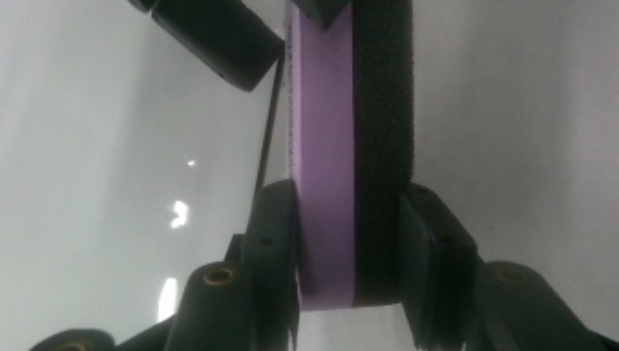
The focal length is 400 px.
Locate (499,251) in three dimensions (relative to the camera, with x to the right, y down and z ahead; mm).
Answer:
(65, 26, 135)

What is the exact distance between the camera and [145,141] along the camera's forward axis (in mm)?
204

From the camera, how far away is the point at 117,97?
0.210 m

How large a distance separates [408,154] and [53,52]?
22.3 cm

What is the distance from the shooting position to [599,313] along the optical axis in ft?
0.366

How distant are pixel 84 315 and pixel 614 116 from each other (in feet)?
0.757

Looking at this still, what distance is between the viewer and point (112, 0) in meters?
0.222

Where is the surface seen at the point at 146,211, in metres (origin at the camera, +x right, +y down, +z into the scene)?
(-0.081, 0.018, 0.196)

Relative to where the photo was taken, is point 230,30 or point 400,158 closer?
point 400,158

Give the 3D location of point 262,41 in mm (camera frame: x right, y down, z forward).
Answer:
(-17, -47, 142)

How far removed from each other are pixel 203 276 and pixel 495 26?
151 mm

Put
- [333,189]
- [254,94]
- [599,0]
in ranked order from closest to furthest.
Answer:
[333,189] → [599,0] → [254,94]

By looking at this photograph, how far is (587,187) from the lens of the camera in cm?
12.2

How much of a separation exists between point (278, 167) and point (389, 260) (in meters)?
0.137

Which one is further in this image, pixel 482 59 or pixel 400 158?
pixel 482 59

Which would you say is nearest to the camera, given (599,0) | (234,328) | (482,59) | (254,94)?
(234,328)

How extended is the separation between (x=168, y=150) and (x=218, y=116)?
31mm

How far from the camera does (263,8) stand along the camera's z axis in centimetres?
22.6

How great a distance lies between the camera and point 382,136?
0.278ft

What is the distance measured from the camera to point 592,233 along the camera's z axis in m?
0.118

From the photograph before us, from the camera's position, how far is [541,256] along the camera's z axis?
0.126m

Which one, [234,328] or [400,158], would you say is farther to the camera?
[400,158]

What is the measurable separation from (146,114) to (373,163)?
160 mm
